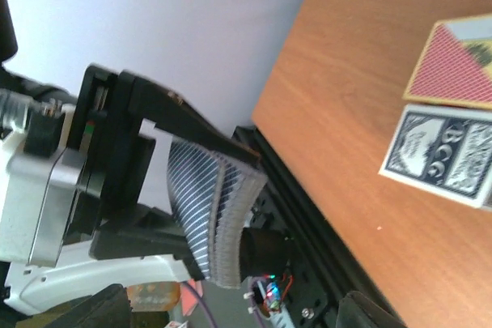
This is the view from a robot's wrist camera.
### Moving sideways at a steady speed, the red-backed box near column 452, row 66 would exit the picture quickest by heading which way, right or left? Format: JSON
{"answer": "right"}

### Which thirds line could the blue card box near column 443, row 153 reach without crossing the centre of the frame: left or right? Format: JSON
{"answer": "right"}

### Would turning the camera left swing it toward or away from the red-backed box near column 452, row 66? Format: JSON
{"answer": "away from"}

